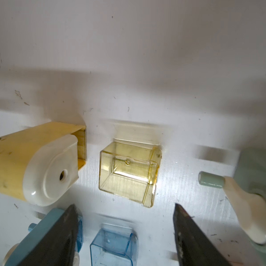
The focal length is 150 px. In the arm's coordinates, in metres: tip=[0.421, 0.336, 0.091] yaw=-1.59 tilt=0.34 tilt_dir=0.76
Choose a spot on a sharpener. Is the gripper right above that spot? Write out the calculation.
Sharpener: pixel (24, 165)
Going straight down, the gripper lands at: (139, 164)
Gap right in the picture ≈ -0.071 m
Gap up in the picture ≈ 0.026 m
Picture right, in the arm's axes = (cos(yaw), sin(yaw)) = (cos(-1.59), sin(-1.59)) = (-0.019, -1.000)
Picture up, in the arm's axes = (-sin(yaw), cos(yaw)) = (1.000, -0.019)
Move = gap right × picture right + gap up × picture up = -0.071 × (-0.019, -1.000) + 0.026 × (1.000, -0.019) = (0.027, 0.071) m
Target = tip + move = (0.421, 0.336) + (0.027, 0.071) = (0.448, 0.407) m
Distance to move = √(0.027² + 0.071²) = 0.076 m
Lined up (within 0.02 m)? 0.076 ≥ 0.02, so no
